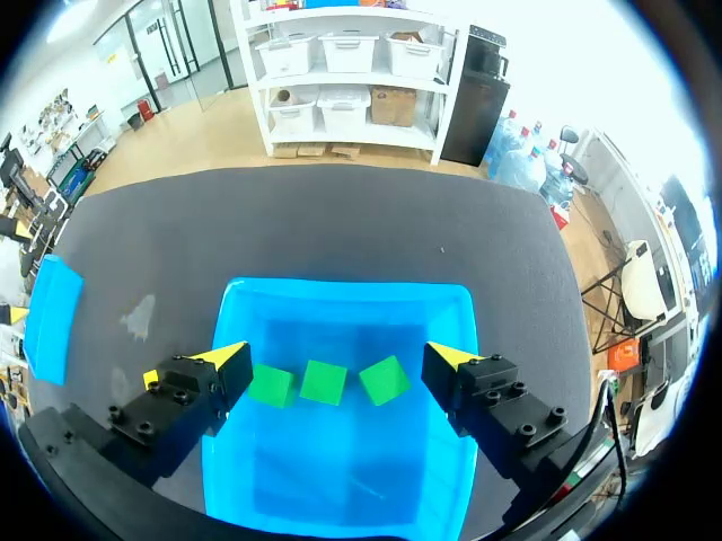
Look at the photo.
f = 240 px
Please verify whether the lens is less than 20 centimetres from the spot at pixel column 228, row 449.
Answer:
Yes.
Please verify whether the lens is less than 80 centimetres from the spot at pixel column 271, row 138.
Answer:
No.
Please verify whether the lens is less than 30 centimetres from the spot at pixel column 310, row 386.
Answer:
Yes.
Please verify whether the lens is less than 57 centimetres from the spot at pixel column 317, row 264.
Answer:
Yes.
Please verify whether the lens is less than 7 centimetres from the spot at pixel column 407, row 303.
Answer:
No.
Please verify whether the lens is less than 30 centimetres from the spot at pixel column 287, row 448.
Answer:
Yes.
